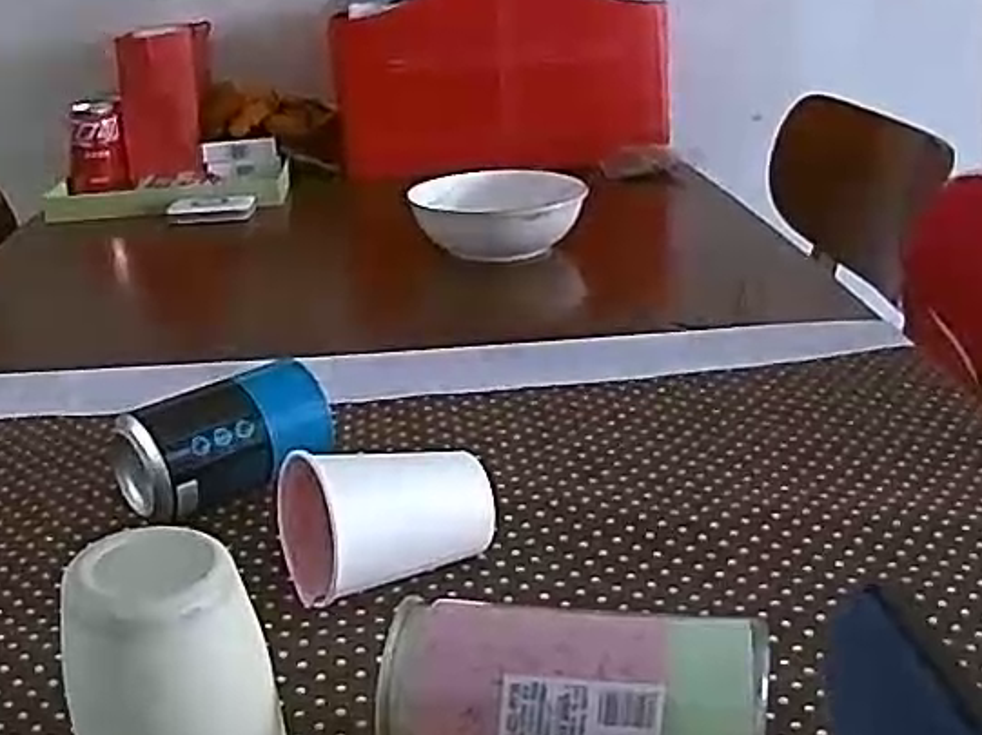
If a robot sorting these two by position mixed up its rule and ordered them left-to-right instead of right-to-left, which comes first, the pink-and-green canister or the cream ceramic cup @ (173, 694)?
the cream ceramic cup
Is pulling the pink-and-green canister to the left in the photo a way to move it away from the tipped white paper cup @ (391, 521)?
no
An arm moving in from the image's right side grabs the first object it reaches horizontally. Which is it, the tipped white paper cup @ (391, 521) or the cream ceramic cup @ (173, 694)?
the tipped white paper cup
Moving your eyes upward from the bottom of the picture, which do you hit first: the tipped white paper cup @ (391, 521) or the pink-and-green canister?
the pink-and-green canister
